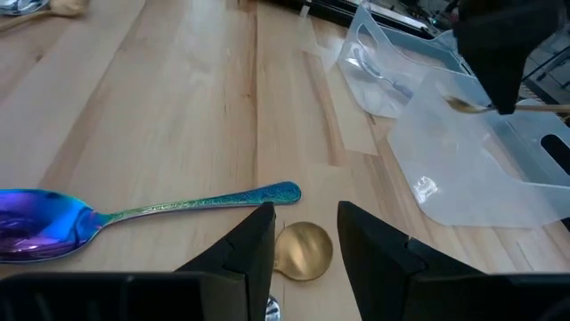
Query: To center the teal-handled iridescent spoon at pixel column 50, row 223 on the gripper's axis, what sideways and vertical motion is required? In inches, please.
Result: Go 5.1 in left and 1.0 in down.
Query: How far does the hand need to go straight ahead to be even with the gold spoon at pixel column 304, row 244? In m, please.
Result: 0.068 m more.
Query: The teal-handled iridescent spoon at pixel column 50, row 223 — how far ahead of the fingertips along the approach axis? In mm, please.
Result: Still 31 mm.
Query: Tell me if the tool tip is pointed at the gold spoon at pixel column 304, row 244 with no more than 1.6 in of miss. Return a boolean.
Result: false
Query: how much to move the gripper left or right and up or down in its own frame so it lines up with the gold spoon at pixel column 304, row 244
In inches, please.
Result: Go 0.1 in right and 2.6 in down.
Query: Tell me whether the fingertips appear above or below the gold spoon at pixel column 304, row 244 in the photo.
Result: The fingertips appear above the gold spoon at pixel column 304, row 244 in the photo.
